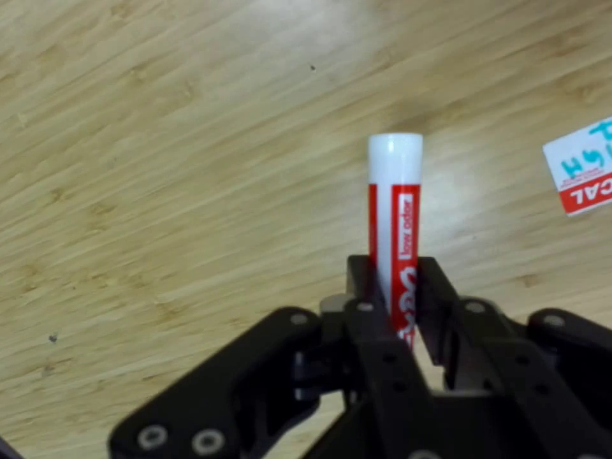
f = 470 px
direct distance the surface at [523, 50]–the marker at [395, 204]:
3.4 inches.
sensor-to-surface at [400, 77] distance:
7.4 inches.
the surface at [556, 413] z distance from camera:
3.1 inches.
nearer to lens (the surface at [380, 218] / the surface at [523, 50]):
The surface at [380, 218].
distance from camera to the marker at [395, 204]:
5.8 inches.
deeper object, the surface at [531, 107] vs the surface at [109, 192]:
The surface at [109, 192].
the surface at [50, 408] camera distance:
13.4 inches.
3D dist the surface at [531, 107] to the surface at [400, 77]:
2.1 inches.
